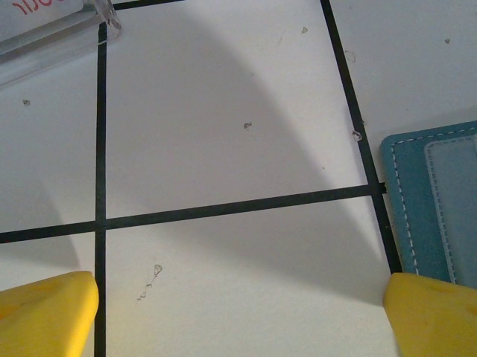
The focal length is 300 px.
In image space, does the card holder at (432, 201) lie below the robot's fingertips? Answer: no
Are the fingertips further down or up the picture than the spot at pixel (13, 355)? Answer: up
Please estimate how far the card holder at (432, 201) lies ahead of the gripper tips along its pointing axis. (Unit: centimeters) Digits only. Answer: 1.5
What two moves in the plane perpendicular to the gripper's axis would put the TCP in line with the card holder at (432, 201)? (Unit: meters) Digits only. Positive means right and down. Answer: 0.063, -0.023
